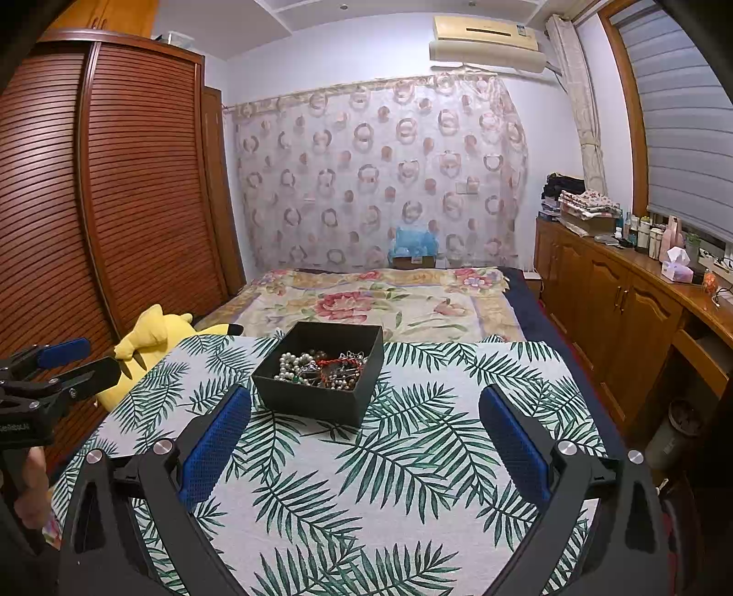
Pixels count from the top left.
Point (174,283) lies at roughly 105.0 cm from the camera.
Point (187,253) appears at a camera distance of 112.4 cm.
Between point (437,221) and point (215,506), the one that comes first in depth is point (215,506).
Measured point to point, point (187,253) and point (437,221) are 171.3 cm apart.
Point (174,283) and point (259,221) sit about 135.1 cm from each other.
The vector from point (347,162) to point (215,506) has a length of 217.7 cm.
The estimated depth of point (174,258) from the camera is 104.8 cm.
